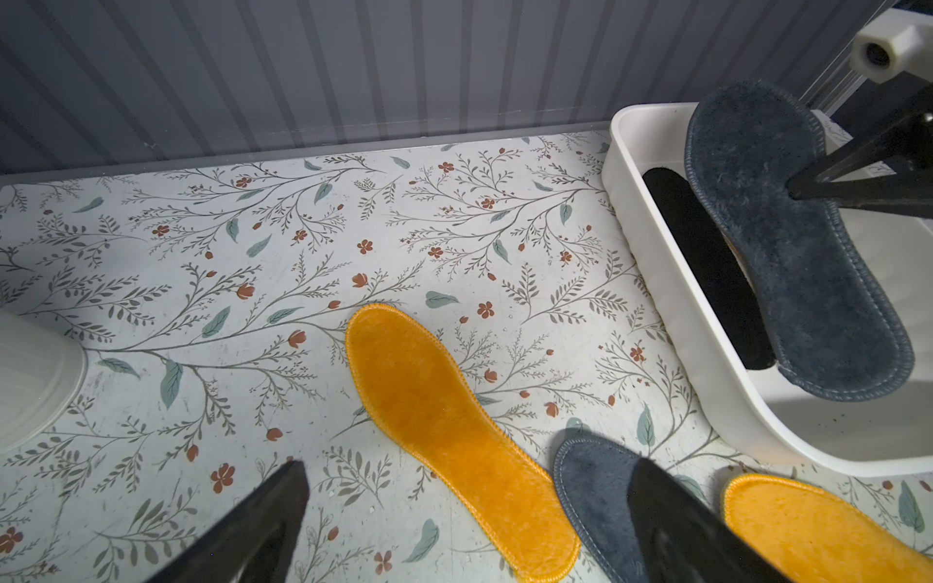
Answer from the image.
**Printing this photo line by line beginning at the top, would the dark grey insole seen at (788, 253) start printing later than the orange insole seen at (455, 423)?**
no

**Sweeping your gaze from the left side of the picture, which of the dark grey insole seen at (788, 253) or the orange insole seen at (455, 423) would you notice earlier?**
the orange insole

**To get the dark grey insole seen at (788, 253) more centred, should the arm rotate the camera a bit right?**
yes

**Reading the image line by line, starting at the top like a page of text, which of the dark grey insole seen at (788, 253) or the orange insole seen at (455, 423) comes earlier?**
the dark grey insole

